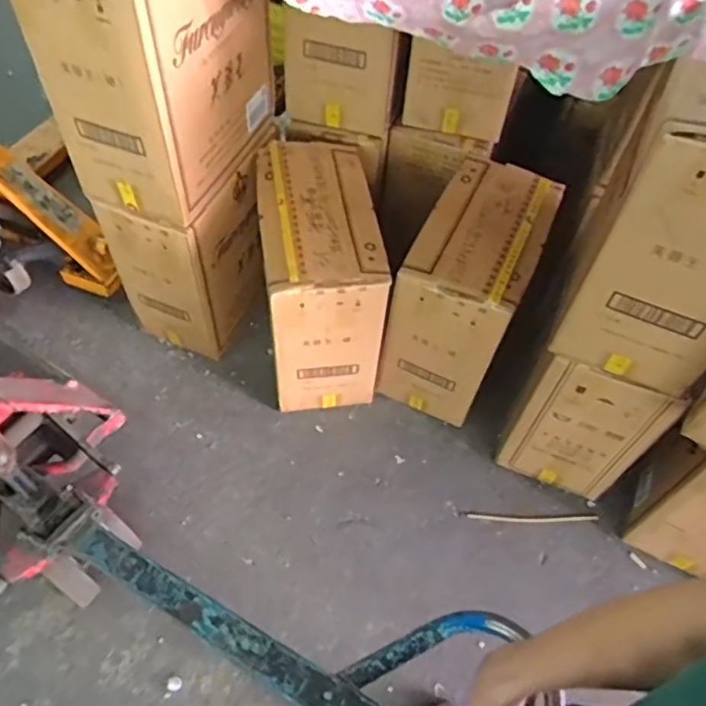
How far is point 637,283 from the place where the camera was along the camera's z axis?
982 millimetres

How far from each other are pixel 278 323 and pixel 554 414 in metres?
0.653

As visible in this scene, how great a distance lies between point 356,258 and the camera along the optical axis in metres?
1.294

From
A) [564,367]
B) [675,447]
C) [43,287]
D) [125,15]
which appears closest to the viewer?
[125,15]

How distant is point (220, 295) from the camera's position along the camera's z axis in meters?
1.619

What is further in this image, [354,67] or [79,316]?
[79,316]

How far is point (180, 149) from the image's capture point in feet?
3.943

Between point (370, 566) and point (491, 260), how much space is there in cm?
78.1

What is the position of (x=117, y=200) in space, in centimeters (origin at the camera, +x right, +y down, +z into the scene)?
(-52.4, -33.9, 132.7)

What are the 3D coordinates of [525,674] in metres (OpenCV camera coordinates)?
(0.159, 0.295, 0.549)

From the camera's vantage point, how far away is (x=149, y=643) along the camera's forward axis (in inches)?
52.37

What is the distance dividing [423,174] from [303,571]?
108.8 cm

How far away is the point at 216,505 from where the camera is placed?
1.477 m

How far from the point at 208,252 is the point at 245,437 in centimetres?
51.7

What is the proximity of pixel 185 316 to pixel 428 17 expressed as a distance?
929 mm

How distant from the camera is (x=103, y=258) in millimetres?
1792

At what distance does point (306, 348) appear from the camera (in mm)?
1423

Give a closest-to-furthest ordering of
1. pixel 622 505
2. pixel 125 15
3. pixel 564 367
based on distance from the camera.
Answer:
pixel 125 15 → pixel 564 367 → pixel 622 505

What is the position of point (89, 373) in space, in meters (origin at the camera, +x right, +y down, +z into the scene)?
(-0.792, 0.061, 1.796)

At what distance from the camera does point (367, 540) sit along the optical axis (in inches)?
58.49

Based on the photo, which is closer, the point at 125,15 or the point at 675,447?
the point at 125,15

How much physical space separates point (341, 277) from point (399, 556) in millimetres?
705

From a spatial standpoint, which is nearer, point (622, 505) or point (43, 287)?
point (622, 505)
